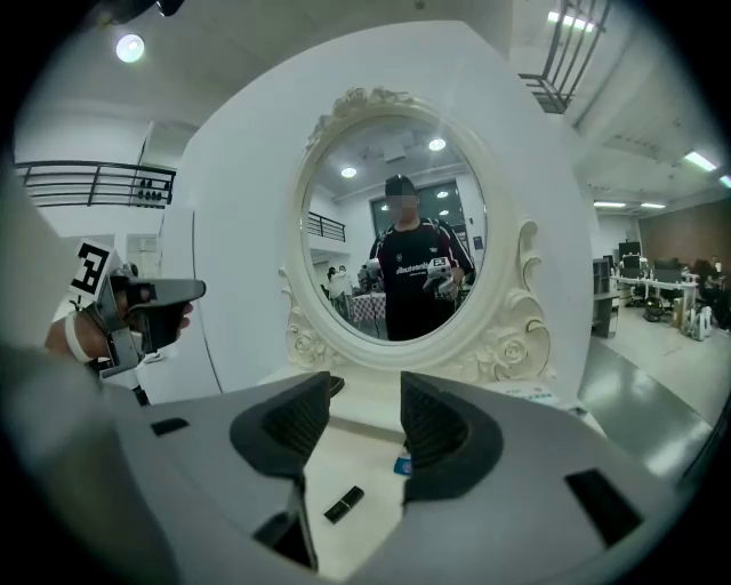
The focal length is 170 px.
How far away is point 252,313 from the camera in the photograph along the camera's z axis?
641 millimetres

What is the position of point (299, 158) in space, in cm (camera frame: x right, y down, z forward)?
(-18.5, -37.8, 40.5)

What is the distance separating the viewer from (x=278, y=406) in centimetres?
6.2

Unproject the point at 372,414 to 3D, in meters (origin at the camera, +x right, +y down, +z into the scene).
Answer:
(0.016, 0.244, 0.297)

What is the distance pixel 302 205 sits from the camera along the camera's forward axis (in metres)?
0.447

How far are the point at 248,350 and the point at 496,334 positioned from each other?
3.076 feet

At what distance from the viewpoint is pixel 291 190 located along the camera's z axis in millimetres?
428

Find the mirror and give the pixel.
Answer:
(344,230)

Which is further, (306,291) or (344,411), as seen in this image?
(306,291)

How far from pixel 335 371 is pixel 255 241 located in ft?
1.736

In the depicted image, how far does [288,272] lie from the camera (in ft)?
1.522

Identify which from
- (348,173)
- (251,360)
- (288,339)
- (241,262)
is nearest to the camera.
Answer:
(348,173)

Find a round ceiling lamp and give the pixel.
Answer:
(129, 47)

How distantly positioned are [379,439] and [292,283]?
0.446m

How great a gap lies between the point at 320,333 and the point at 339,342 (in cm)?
6.0

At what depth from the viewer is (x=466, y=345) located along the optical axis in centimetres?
28.9

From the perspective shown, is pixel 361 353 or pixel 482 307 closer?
pixel 482 307

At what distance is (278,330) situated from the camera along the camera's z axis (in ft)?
1.890

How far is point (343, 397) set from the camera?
36.1 centimetres
